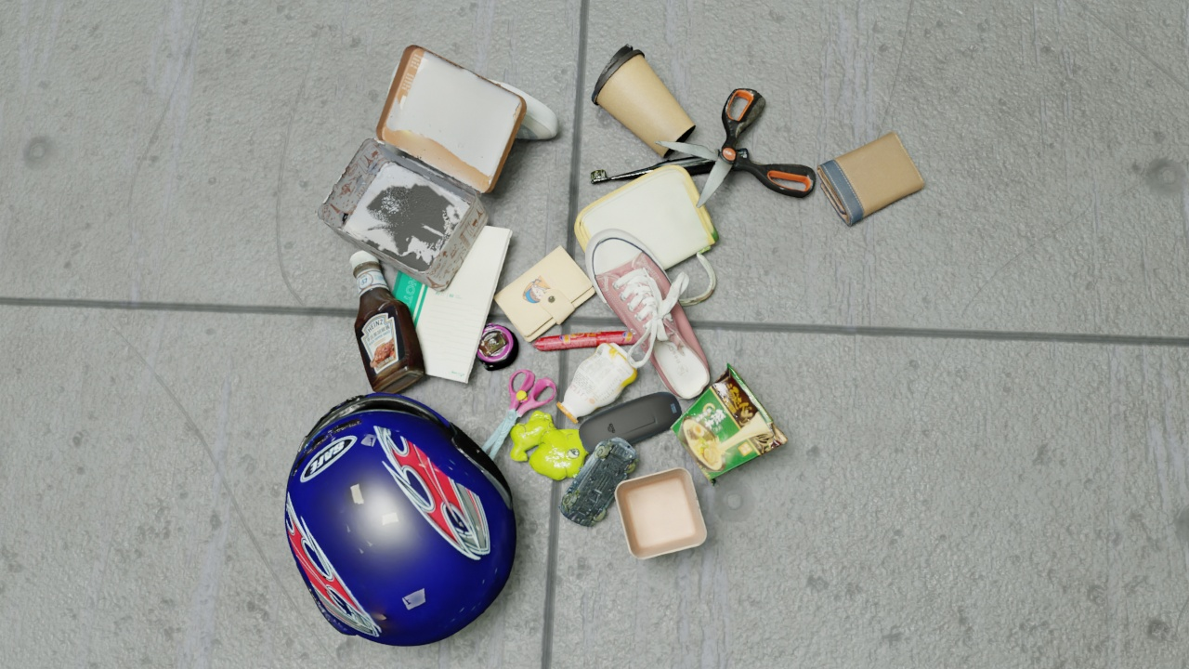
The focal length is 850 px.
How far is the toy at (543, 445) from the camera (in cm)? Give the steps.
Endpoints: (512, 427), (583, 465)
Actual size ≈ 10.1 cm
Size in pixels = √((583 − 512)² + (465 − 427)²) = 81 px
Distance from the camera = focal length × actual size ÷ size in pixels = 850 × 10.1 ÷ 81 = 106.0 cm
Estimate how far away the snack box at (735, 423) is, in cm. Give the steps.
Endpoints: (727, 366), (783, 444)
Actual size ≈ 11.6 cm
Size in pixels = √((783 − 727)² + (444 − 366)²) = 96 px
Distance from the camera = focal length × actual size ÷ size in pixels = 850 × 11.6 ÷ 96 = 102.7 cm
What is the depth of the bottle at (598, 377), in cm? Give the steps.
Endpoints: (564, 414), (625, 352)
Actual size ≈ 10.9 cm
Size in pixels = √((625 − 564)² + (414 − 352)²) = 87 px
Distance from the camera = focal length × actual size ÷ size in pixels = 850 × 10.9 ÷ 87 = 106.5 cm
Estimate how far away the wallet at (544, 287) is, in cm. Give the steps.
Endpoints: (511, 322), (581, 268)
Actual size ≈ 11.6 cm
Size in pixels = √((581 − 511)² + (322 − 268)²) = 88 px
Distance from the camera = focal length × actual size ÷ size in pixels = 850 × 11.6 ÷ 88 = 112.0 cm
